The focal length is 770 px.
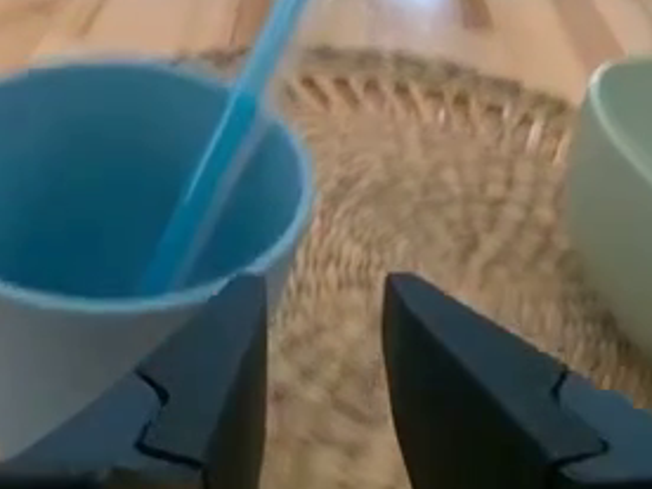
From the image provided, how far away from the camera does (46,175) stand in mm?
177

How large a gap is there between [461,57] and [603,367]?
9.54 inches

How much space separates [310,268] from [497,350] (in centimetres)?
21.0

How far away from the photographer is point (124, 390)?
0.070 m

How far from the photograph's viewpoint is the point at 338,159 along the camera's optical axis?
0.350m

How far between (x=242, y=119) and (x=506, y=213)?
0.206 meters

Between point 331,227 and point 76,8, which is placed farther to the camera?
point 76,8

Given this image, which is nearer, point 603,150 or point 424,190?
point 603,150

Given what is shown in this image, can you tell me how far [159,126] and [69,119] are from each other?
21 mm

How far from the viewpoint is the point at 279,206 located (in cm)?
16.0

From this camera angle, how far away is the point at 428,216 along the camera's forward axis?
330 mm

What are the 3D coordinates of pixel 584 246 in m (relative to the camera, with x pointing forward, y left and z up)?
(0.271, -0.088, 0.000)

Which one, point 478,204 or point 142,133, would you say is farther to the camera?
point 478,204

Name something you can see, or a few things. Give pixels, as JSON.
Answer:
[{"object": "blue straw", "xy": [287, 8]}]

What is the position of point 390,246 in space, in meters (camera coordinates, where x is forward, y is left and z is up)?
(0.310, -0.025, 0.000)

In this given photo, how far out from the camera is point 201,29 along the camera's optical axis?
0.432 metres

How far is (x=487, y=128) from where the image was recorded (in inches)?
15.82

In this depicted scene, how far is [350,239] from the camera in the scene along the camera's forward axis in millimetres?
309
